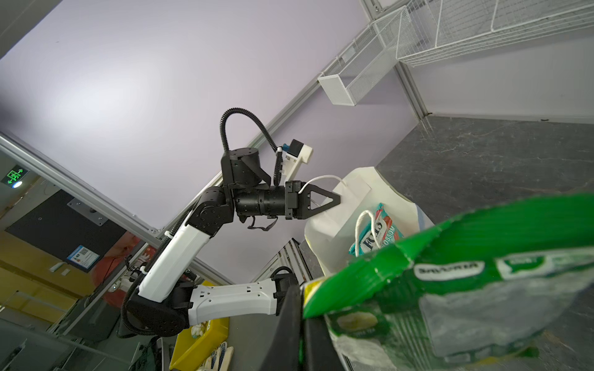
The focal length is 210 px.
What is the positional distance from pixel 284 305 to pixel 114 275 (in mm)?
1016

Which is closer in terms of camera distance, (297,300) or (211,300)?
(297,300)

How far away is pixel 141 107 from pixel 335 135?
0.626 metres

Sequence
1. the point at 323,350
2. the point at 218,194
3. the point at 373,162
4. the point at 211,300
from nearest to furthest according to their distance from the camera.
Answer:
the point at 323,350 → the point at 218,194 → the point at 211,300 → the point at 373,162

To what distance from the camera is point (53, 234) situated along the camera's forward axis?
2.125 ft

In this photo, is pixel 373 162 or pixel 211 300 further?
pixel 373 162

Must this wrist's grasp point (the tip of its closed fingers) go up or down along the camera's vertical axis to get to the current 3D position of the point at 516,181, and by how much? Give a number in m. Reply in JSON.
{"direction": "up", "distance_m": 0.045}

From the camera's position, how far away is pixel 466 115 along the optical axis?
2.267 ft

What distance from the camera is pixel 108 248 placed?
74.5 centimetres

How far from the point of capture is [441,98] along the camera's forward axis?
0.747 m

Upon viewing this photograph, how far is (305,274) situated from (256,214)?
391 millimetres

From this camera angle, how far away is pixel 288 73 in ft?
2.262

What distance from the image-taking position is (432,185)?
1.977ft

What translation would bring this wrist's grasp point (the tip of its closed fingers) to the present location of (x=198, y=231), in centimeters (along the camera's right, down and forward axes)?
(-19.1, 4.3, 29.8)

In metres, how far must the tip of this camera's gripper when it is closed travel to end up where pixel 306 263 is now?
0.682

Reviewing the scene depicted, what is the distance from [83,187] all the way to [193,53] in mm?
486

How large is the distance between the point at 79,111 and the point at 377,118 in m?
0.945

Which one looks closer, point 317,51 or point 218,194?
point 218,194

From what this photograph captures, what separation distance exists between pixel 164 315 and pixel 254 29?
0.724m

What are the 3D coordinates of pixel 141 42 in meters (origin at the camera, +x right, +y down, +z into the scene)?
(-0.433, -0.348, 0.568)

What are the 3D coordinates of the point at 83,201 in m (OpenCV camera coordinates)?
(-0.625, 0.061, 0.601)

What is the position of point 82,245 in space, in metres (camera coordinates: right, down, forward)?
(-0.725, 0.208, 0.692)

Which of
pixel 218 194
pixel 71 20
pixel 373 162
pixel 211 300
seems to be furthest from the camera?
pixel 373 162

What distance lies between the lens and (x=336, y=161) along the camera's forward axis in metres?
0.819

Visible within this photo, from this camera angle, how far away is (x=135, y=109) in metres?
0.604

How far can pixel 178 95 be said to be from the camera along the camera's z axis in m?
0.623

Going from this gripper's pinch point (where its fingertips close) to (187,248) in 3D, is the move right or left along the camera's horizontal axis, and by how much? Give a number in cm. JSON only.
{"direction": "left", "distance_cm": 21.5}
